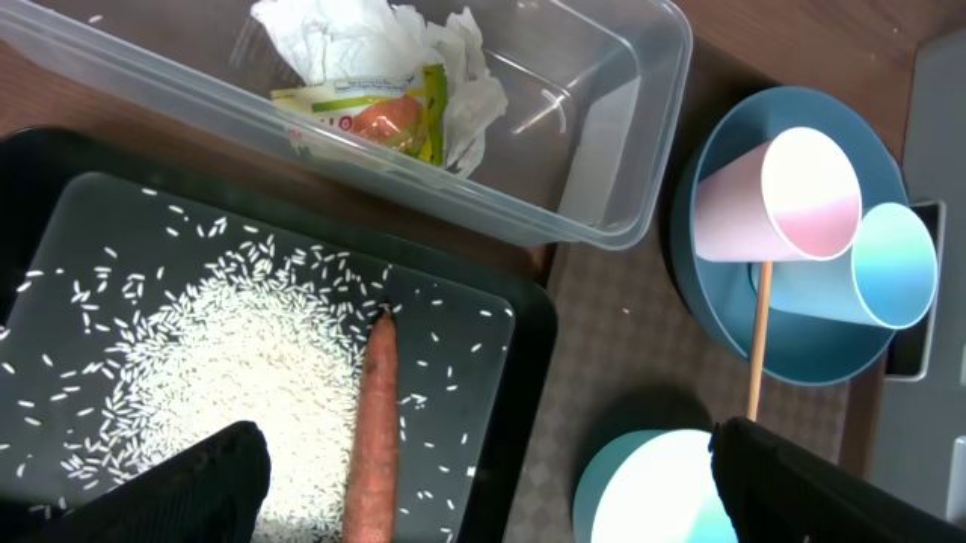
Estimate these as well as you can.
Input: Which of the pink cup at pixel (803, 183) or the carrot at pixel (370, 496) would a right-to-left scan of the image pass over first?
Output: the pink cup
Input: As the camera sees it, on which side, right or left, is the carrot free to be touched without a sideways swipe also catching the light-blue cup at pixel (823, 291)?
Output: left
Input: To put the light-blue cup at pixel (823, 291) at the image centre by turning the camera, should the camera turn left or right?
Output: right
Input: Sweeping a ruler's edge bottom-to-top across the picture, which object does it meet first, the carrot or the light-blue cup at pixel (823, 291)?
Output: the carrot
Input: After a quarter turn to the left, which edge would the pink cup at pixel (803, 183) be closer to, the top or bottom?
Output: top
